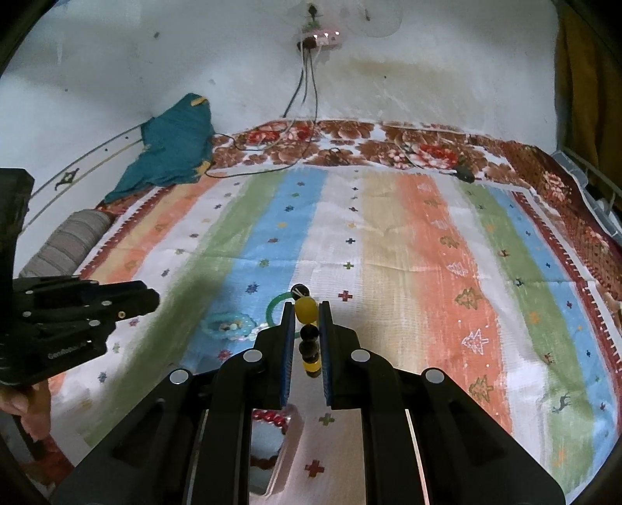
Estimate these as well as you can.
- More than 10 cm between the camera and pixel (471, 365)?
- Yes
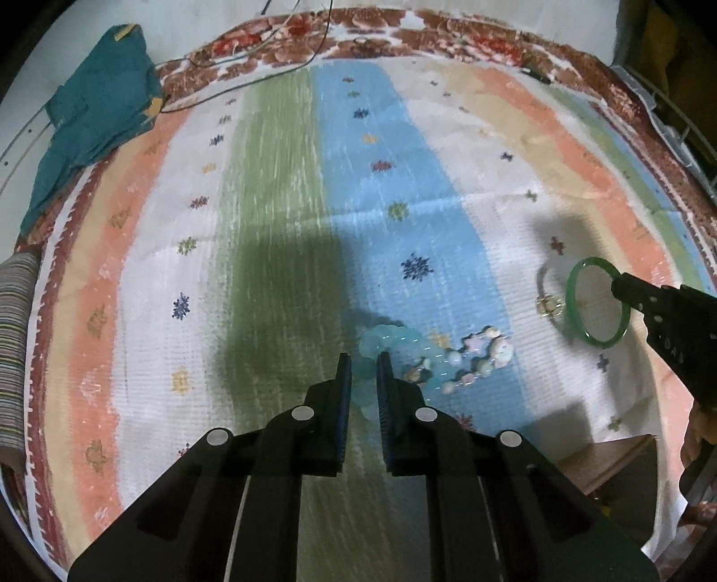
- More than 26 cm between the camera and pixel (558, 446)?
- No
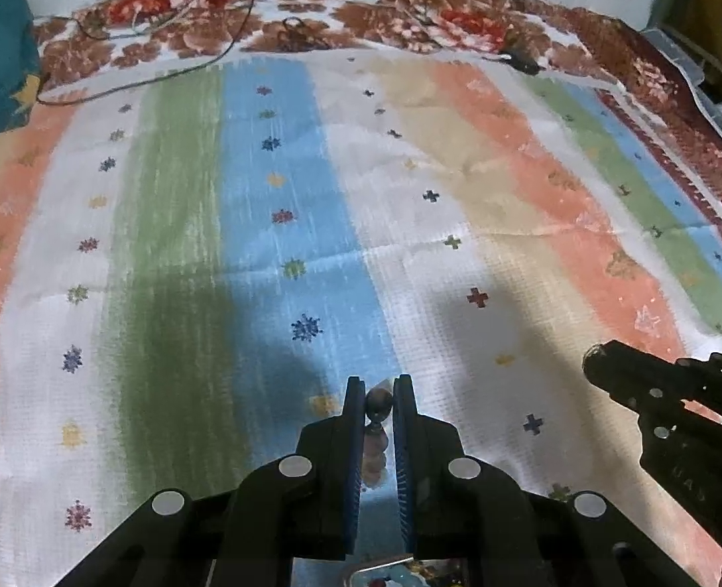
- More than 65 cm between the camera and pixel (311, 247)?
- No
